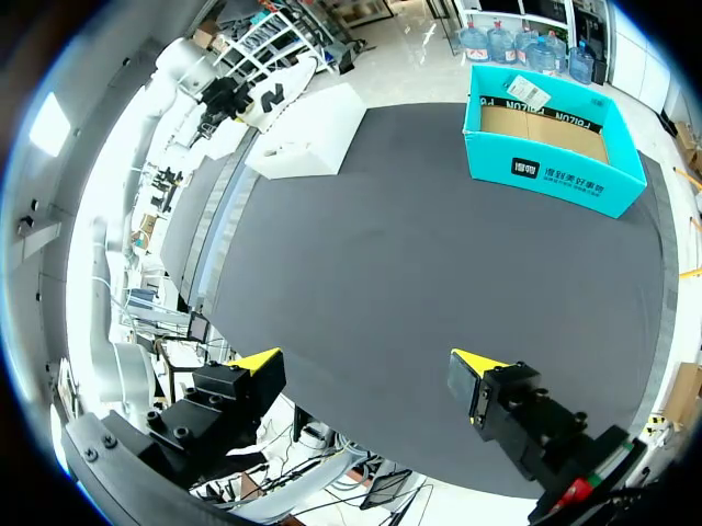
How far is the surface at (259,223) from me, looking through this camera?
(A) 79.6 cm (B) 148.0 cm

A

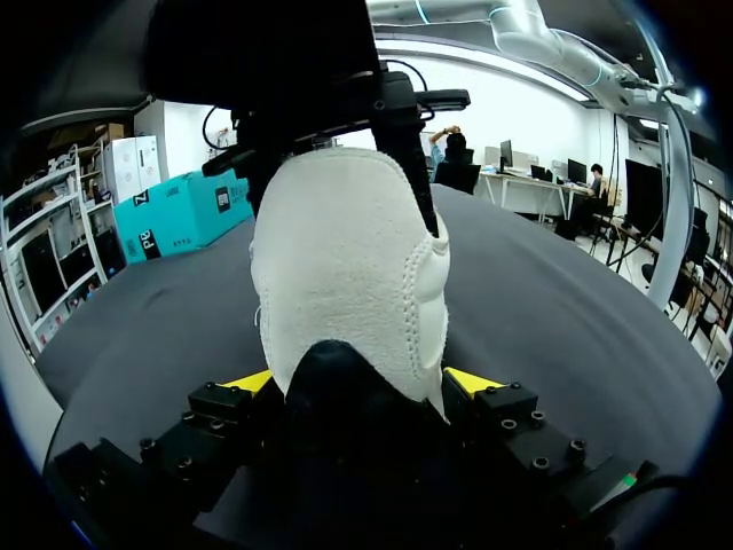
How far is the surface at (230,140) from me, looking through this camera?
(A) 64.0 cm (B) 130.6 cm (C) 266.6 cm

C

